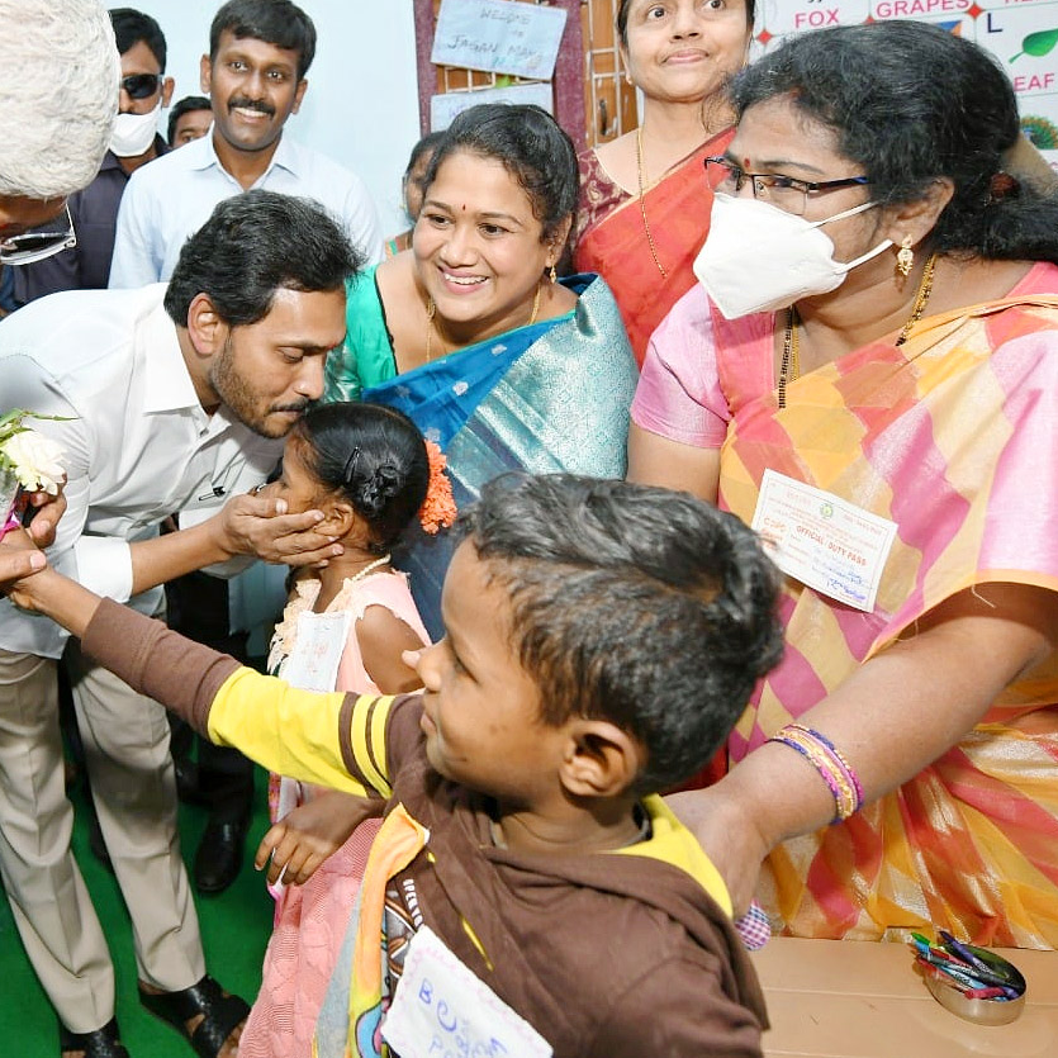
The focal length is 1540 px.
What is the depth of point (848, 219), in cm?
109.9
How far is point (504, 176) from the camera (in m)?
1.43
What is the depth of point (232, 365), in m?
1.42
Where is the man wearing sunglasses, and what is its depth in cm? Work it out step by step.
Pixel: (113, 174)
Endpoints: (55, 292), (159, 24)
Apparent size = √((159 − 55)² + (292 − 24)²) = 287 px
True size ≈ 46.3 cm
Distance = focal length × true size / apparent size = 1540 × 46.3 / 287 = 248.4 cm
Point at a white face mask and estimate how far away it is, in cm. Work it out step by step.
Pixel: (768, 257)
Endpoints: (693, 260), (891, 245)
Apparent size = √((891 − 693)² + (260 − 245)²) = 199 px
True size ≈ 14.6 cm
Distance = focal length × true size / apparent size = 1540 × 14.6 / 199 = 113.0 cm
